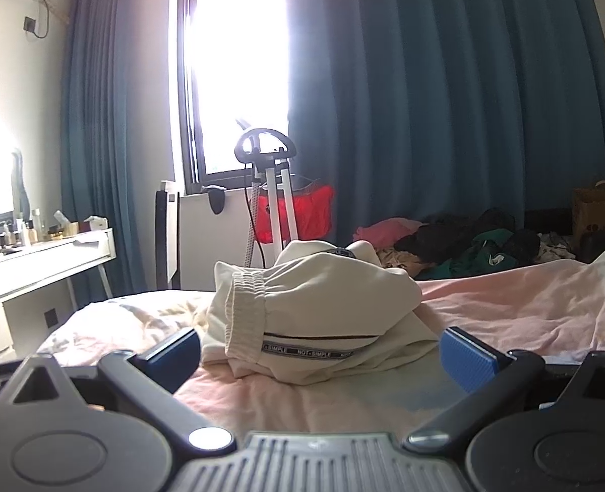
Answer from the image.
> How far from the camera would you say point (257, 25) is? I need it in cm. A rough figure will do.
I'd say 191cm.
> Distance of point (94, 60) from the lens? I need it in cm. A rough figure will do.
It's about 199cm away.
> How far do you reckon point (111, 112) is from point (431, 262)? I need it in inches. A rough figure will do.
Roughly 79in.
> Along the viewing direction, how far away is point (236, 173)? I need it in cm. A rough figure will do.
The depth is 207cm.
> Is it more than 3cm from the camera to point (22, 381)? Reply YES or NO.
YES
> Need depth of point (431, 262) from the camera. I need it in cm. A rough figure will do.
Its depth is about 139cm.
